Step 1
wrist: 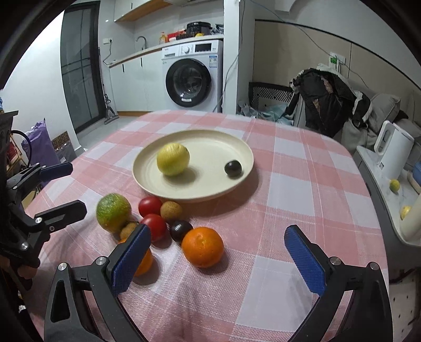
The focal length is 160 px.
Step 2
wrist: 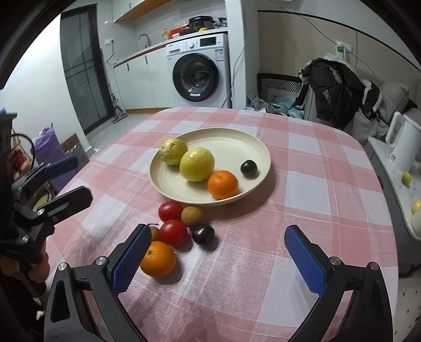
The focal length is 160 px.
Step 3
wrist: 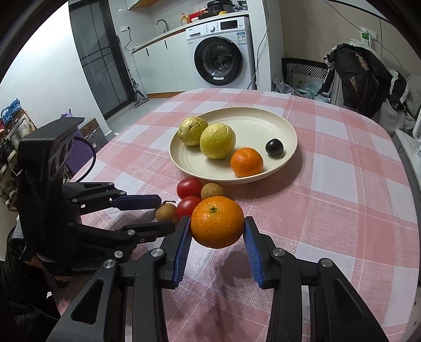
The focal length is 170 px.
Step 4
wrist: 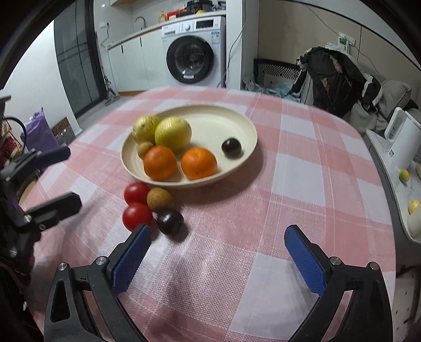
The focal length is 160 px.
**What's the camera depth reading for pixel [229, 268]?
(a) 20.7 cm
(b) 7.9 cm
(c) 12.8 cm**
(c)

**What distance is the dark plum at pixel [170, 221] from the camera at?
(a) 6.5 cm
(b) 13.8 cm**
(b)

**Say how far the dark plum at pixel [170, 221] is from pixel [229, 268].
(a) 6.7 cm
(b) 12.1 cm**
(a)

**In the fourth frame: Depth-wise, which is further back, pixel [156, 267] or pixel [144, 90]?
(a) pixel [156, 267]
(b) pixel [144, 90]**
(b)

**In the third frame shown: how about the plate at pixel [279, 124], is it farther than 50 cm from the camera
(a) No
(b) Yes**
(a)

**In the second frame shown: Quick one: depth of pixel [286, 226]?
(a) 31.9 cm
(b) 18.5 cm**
(b)

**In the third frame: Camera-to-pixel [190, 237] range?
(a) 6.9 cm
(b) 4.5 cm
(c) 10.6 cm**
(c)

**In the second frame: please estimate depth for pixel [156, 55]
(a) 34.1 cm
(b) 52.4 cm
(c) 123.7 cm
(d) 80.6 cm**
(c)

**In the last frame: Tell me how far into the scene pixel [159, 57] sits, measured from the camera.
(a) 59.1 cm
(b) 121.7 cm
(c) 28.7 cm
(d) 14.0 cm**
(b)

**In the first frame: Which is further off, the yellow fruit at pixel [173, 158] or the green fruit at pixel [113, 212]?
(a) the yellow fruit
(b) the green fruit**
(a)

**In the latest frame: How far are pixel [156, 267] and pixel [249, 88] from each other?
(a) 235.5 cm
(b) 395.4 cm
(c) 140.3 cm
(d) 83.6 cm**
(c)

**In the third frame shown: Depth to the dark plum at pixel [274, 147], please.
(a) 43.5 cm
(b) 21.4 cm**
(b)

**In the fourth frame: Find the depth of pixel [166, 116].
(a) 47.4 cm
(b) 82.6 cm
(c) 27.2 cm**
(c)

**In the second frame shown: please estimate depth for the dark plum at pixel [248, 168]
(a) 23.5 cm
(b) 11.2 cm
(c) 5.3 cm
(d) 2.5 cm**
(a)

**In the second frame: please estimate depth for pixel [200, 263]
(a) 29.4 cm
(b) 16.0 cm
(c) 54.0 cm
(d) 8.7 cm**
(b)

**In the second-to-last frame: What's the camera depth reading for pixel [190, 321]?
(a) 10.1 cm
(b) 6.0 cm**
(a)

